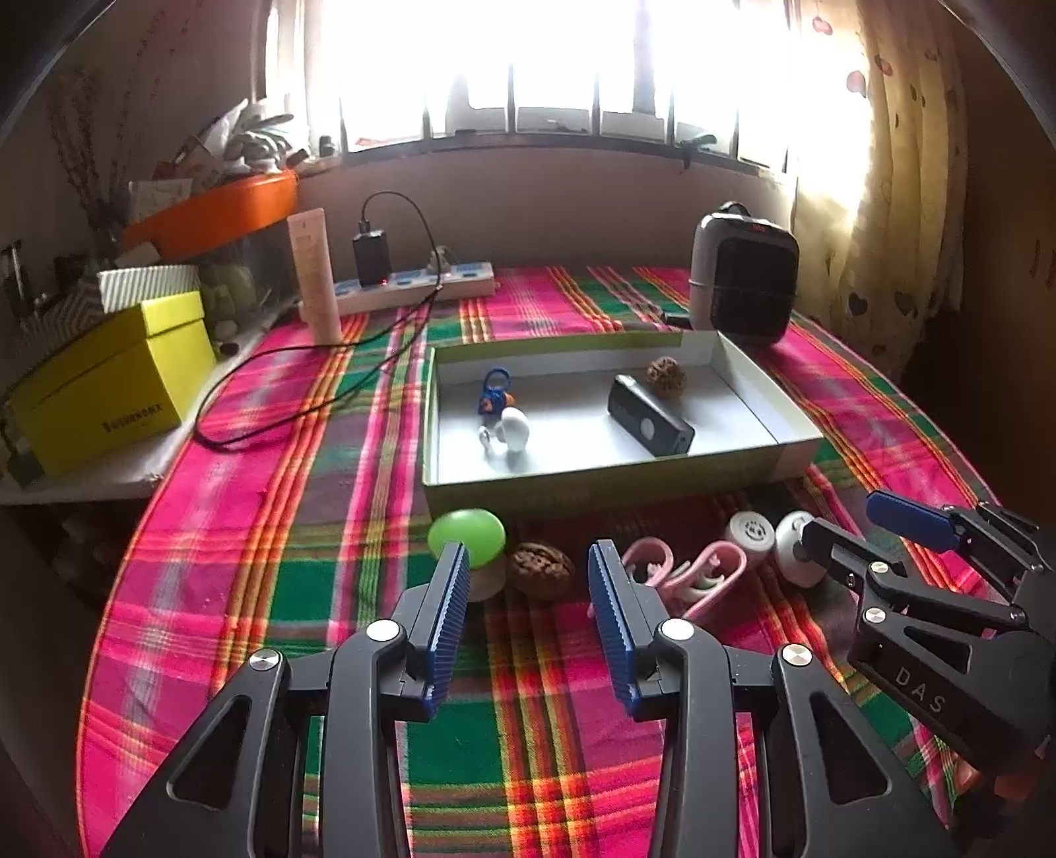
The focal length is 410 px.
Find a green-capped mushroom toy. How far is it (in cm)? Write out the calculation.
Pixel: (478, 528)
Endpoints: (447, 513), (504, 585)
Span in the image = √((504 − 447)² + (585 − 513)²) = 92 px
Real span ≈ 4.2 cm
Distance = focal length × real span ÷ span in the image = 410 × 4.2 ÷ 92 = 18.7 cm
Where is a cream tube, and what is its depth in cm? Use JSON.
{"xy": [305, 224], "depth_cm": 30.7}
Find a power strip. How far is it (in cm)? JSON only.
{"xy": [474, 278], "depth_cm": 45.7}
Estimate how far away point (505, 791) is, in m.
0.11
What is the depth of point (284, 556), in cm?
19.1
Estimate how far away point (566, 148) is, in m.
0.53
